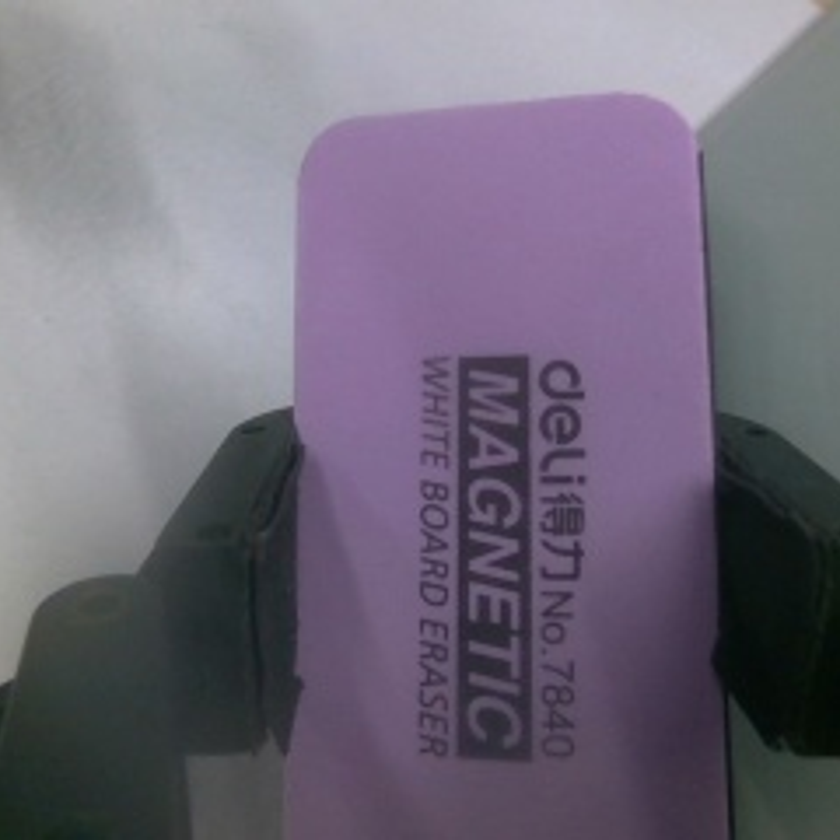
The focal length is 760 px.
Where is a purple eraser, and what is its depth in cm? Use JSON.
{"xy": [512, 715], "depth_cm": 7.4}
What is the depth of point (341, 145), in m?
0.090
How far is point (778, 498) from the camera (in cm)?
7.1
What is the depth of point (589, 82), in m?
0.275
